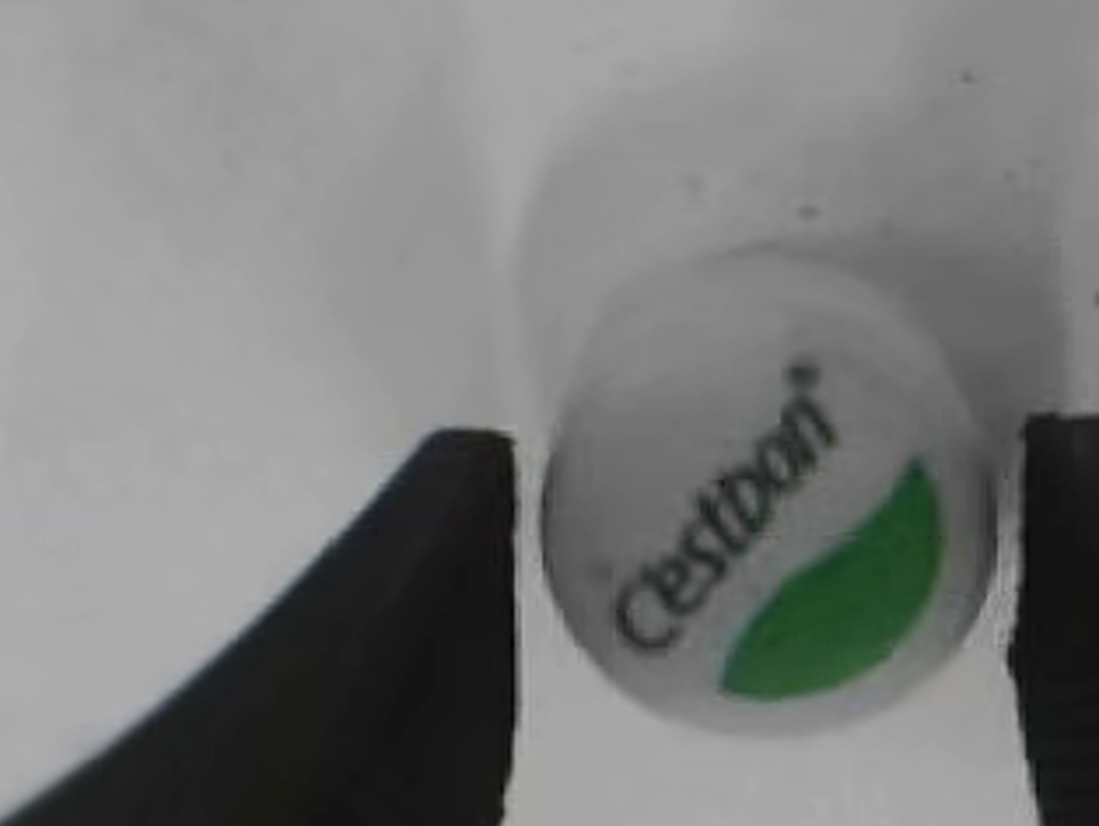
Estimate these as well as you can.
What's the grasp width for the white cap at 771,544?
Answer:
Maybe 3.0 centimeters.
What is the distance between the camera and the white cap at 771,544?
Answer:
I'd say 10.9 centimeters.
